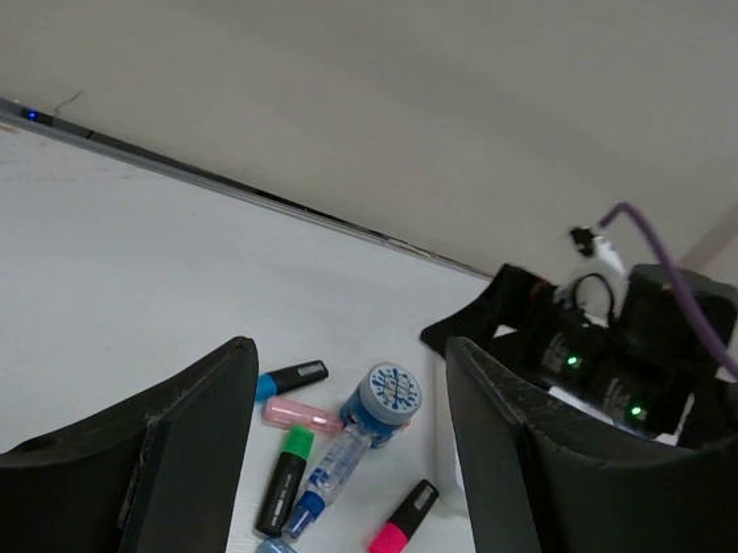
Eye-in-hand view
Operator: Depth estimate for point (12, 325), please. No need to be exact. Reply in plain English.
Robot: It's 460 millimeters away.
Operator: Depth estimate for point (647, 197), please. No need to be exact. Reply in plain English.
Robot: It's 863 millimeters away.
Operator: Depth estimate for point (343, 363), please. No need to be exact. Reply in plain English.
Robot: It's 610 millimeters away.
